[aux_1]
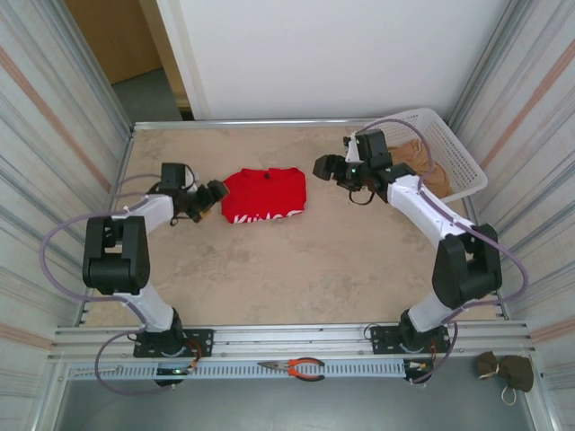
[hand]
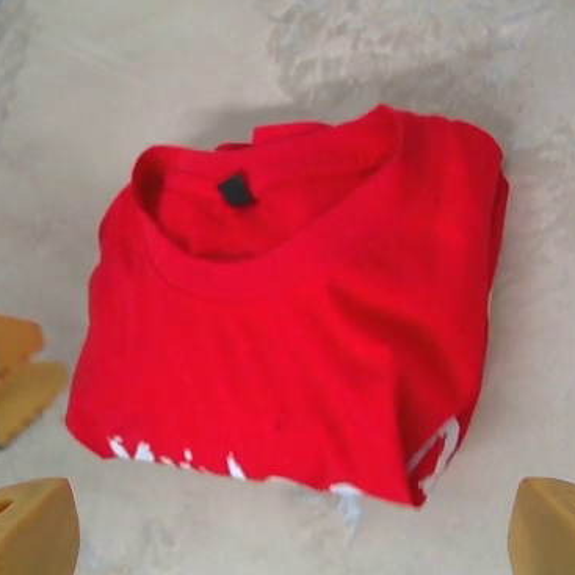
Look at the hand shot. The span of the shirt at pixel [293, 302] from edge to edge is 168 millimeters.
